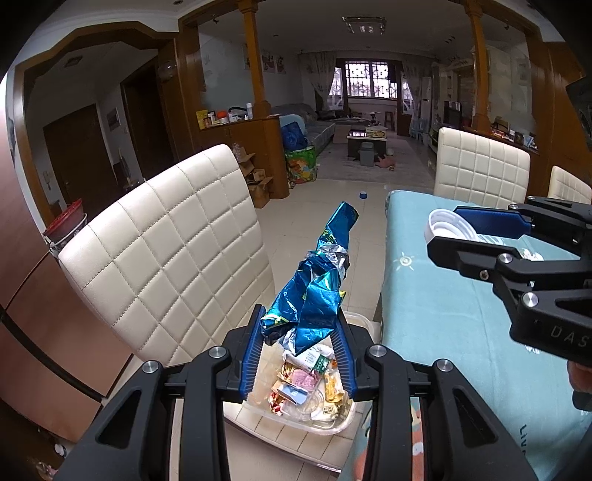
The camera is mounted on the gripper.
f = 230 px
Of the spot at (368,276) and the spot at (153,135), the more distant from the viewpoint is the spot at (153,135).
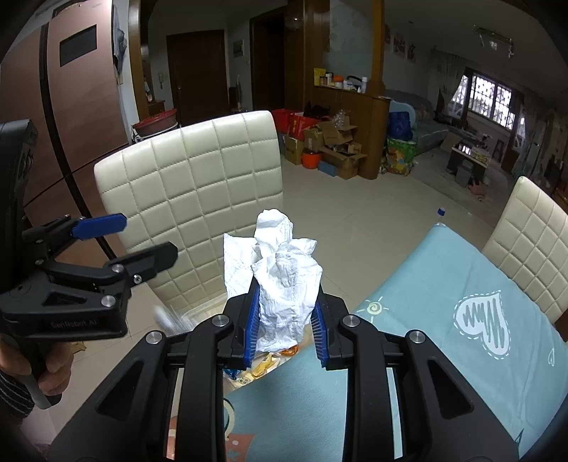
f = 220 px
Of the spot at (211,298) and the spot at (274,172), the more distant from the viewpoint is the spot at (211,298).
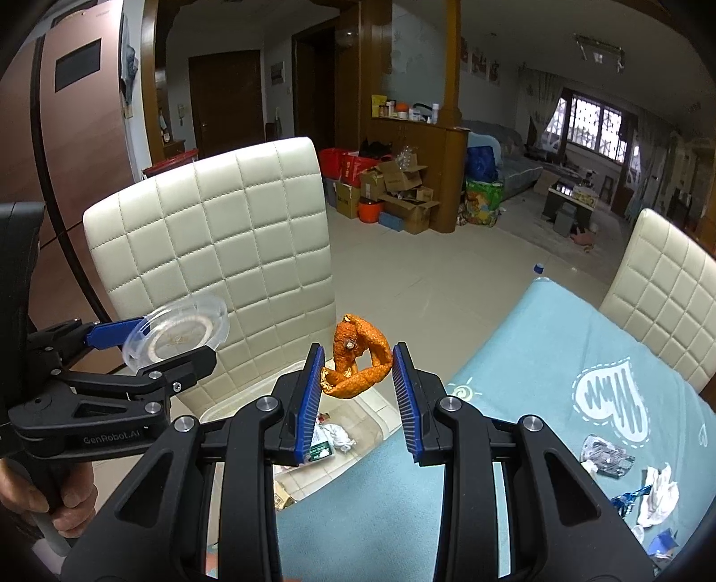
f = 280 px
Of the spot at (543,388) and the spot at (202,102), the more distant from the viewpoint is the spot at (202,102).
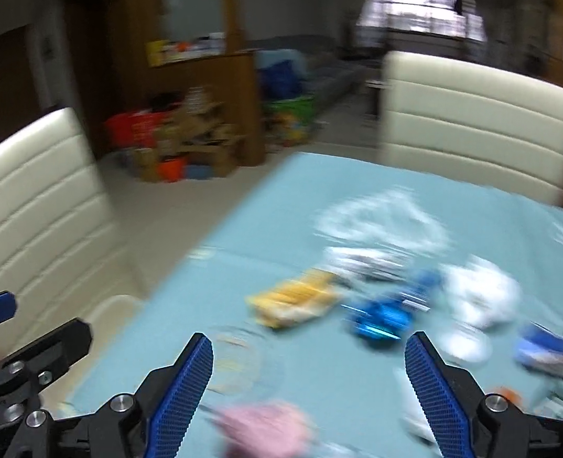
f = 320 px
Of the spot at (295,196) and the spot at (165,10), the more distant from the viewpoint is the spot at (165,10).
